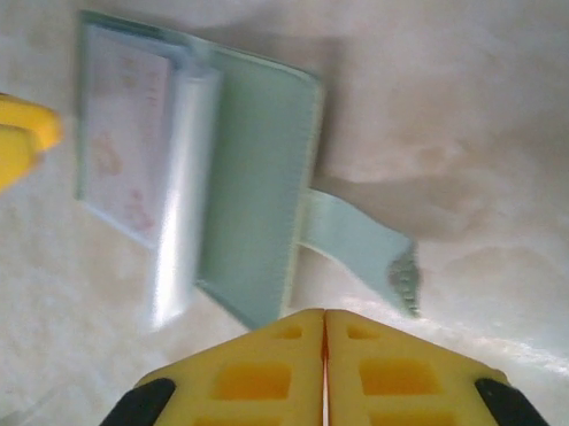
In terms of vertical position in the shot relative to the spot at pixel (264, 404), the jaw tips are further up.
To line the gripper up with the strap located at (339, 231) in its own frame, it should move 0.01 m to the right and 0.02 m down.
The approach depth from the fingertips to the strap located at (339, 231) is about 0.07 m.
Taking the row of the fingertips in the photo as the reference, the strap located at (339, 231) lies above it.
